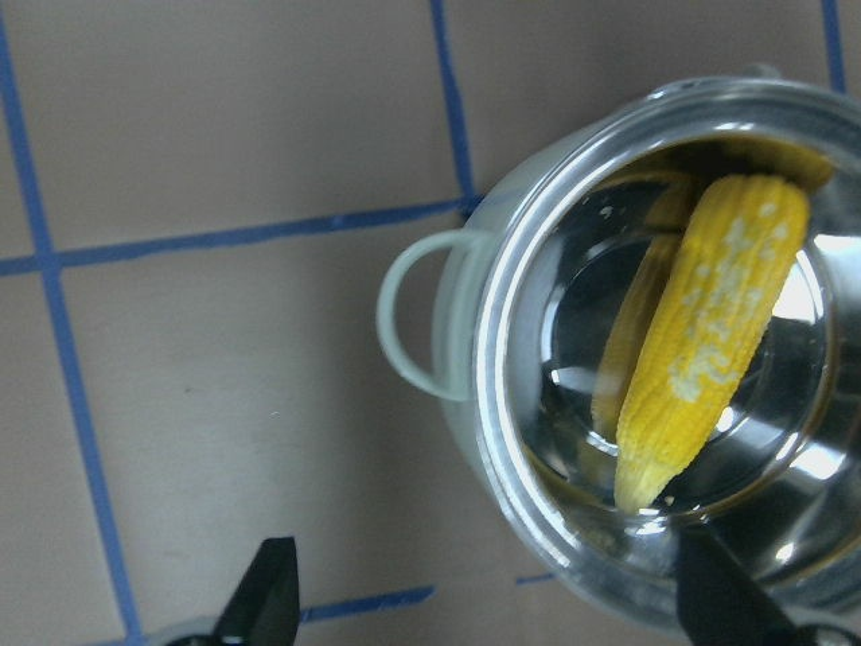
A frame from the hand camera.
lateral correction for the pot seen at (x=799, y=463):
right
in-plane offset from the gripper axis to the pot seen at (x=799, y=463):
7.2 in right / 1.5 in down
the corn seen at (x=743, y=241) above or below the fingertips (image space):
above
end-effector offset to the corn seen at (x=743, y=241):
5.1 in right / 3.2 in up / 5.5 in forward
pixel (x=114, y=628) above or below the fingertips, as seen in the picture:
below
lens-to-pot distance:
13.3 in
